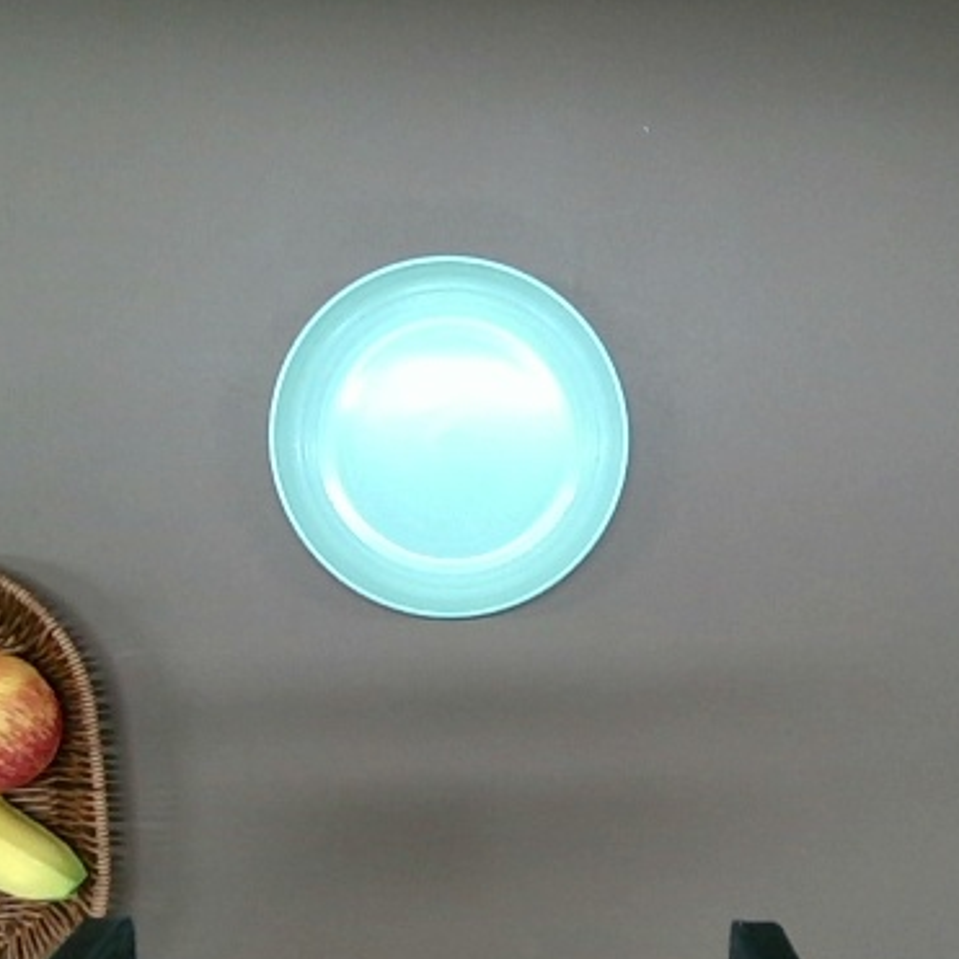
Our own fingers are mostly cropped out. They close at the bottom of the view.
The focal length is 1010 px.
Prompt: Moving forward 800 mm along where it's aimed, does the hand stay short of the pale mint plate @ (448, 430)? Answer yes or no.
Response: No.

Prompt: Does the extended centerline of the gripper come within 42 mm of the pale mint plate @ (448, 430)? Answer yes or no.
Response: No.

